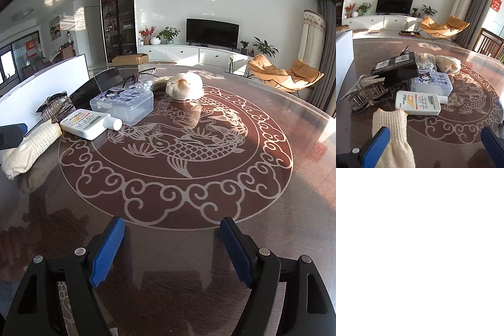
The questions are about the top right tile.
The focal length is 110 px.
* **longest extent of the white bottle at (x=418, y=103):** 8.2 cm
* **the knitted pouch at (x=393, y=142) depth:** 12.2 cm
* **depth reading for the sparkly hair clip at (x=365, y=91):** 15.0 cm
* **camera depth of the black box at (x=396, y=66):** 18.4 cm
